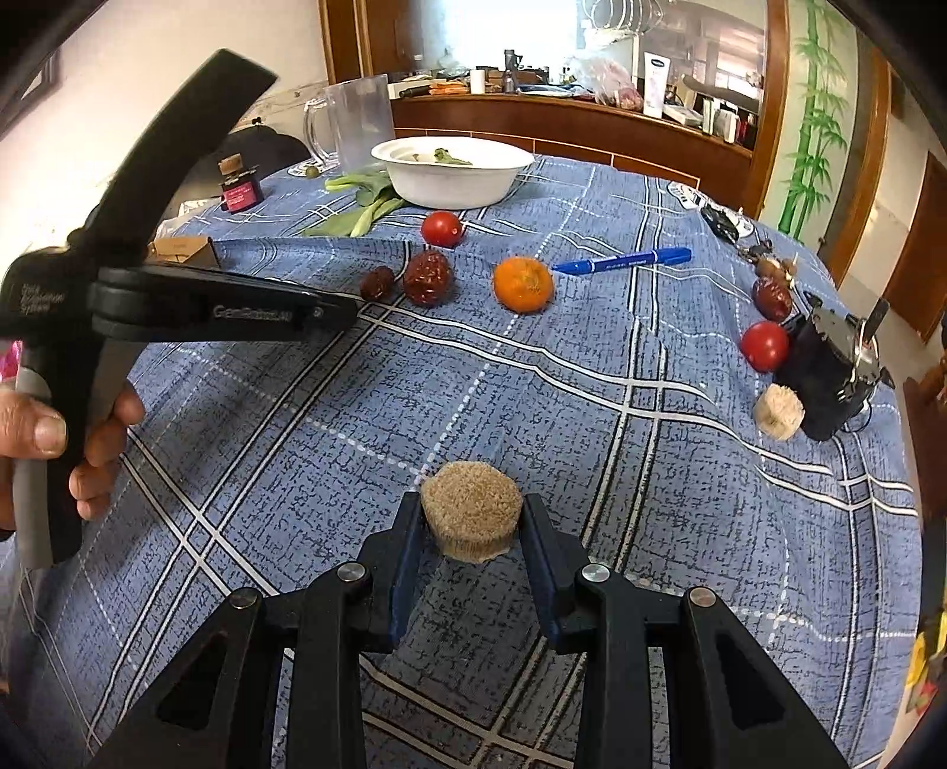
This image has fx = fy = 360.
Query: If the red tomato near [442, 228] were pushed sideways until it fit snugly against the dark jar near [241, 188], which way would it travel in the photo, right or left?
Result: left
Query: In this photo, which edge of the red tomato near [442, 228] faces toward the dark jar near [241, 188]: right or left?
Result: left
